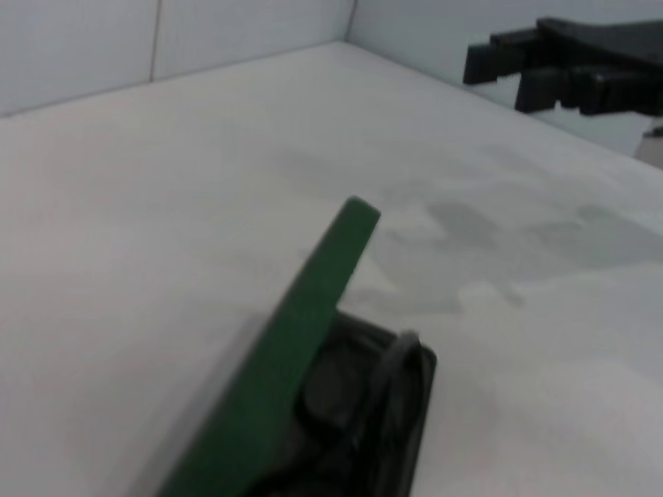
Q1. Which is the more faraway one, point [198, 373] or point [646, 130]?
(A) point [646, 130]
(B) point [198, 373]
A1. A

Q2. Which is the more faraway one, point [241, 280] or point [327, 201]?
(A) point [241, 280]
(B) point [327, 201]
A2. B

Q3. Which is the more faraway one, point [561, 309] or point [253, 145]?
(A) point [253, 145]
(B) point [561, 309]
A3. A

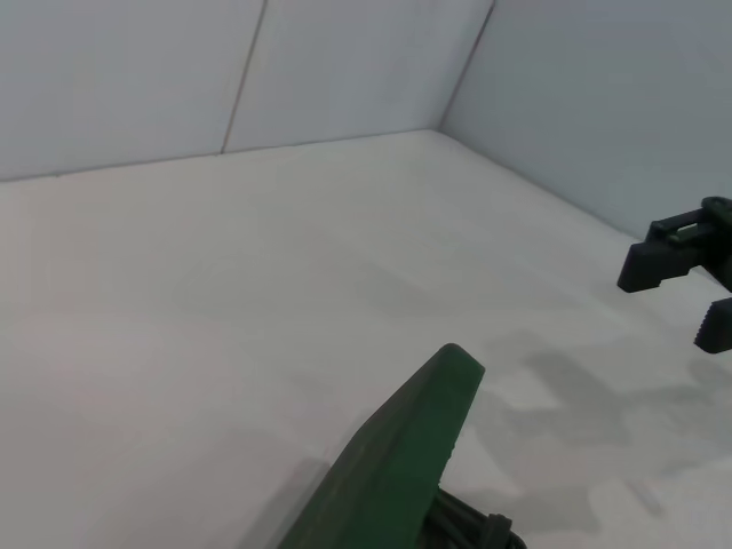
Q4. Which is the more faraway one, point [577, 89] or point [572, 523]?
(A) point [572, 523]
(B) point [577, 89]
A4. B

Q5. Which is the more faraway one, point [516, 61] or point [252, 394]?
(A) point [252, 394]
(B) point [516, 61]
A5. B

Q6. Which is the more faraway one, point [714, 483] or point [222, 175]?
(A) point [714, 483]
(B) point [222, 175]
A6. B

